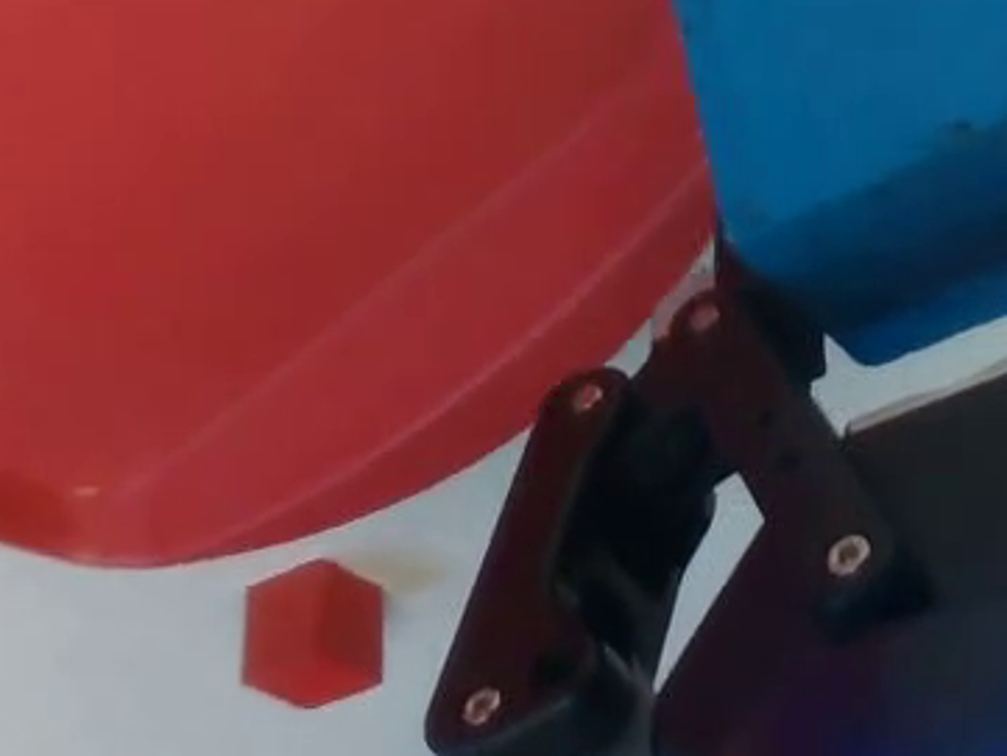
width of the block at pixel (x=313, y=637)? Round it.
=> approx. 4 centimeters
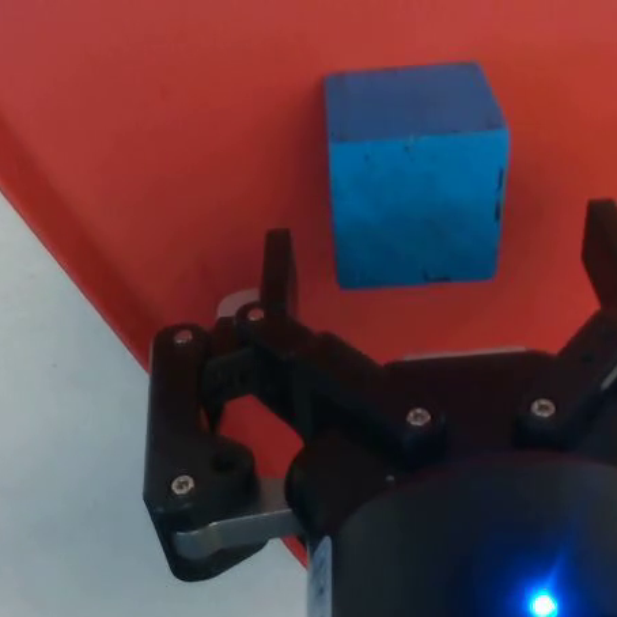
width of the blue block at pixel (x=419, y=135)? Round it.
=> approx. 5 centimeters
